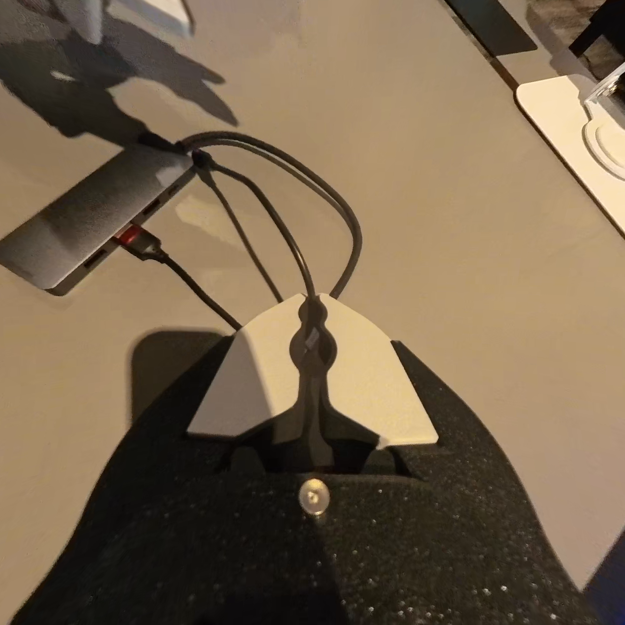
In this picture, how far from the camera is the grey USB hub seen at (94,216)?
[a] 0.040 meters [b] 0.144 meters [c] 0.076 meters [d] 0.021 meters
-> b
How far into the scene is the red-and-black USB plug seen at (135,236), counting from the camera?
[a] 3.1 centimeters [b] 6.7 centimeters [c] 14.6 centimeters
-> c
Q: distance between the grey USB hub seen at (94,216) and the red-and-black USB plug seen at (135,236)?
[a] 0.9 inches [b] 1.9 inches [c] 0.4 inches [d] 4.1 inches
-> a
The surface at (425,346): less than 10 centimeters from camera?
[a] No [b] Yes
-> a
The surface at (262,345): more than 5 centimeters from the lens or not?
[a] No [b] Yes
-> b
